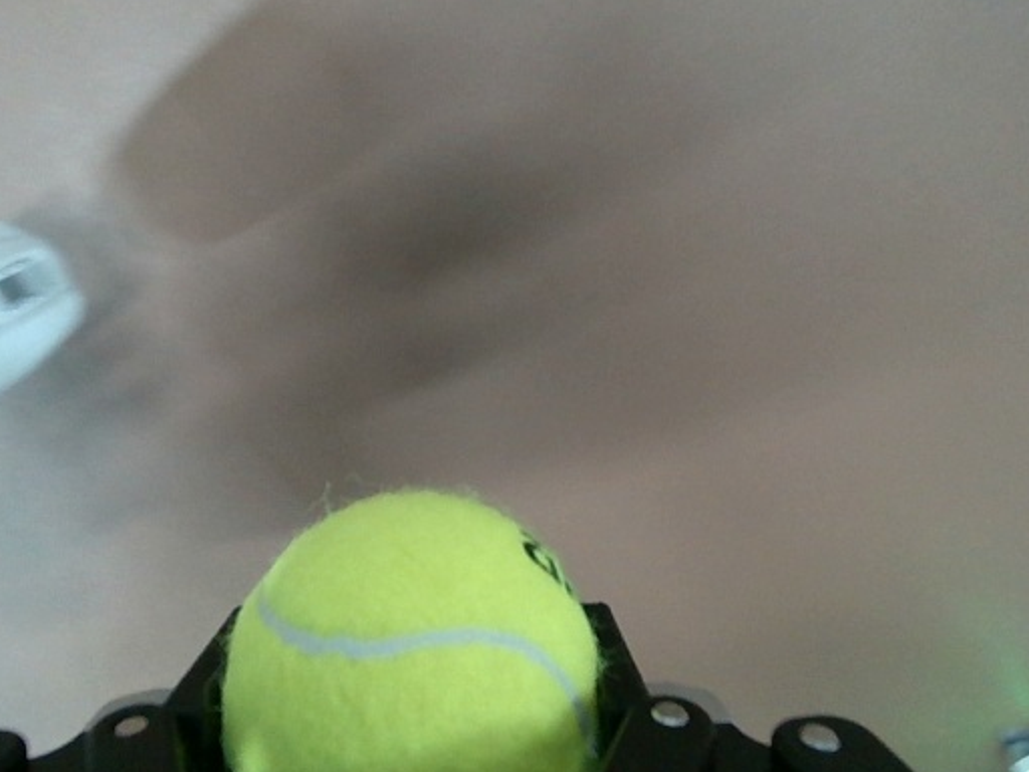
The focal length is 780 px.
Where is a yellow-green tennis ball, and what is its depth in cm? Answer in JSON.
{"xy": [413, 674], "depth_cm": 10.4}
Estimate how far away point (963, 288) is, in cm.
35.9
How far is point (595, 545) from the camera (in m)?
0.51
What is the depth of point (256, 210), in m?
0.42
